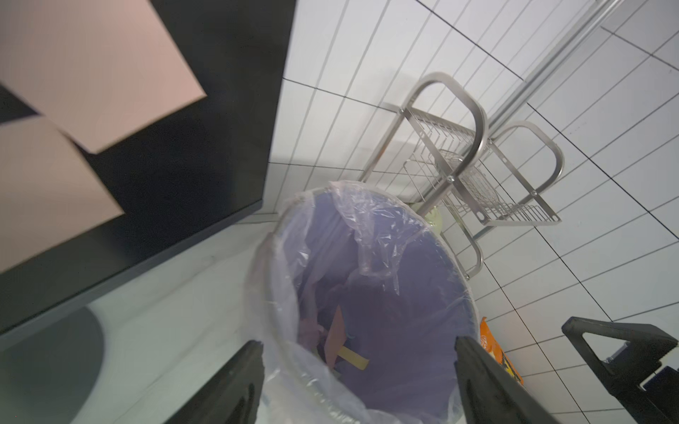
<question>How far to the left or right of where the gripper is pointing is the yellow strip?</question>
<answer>Right by 10 mm.</answer>
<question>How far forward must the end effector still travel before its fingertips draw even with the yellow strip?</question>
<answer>Approximately 179 mm.</answer>
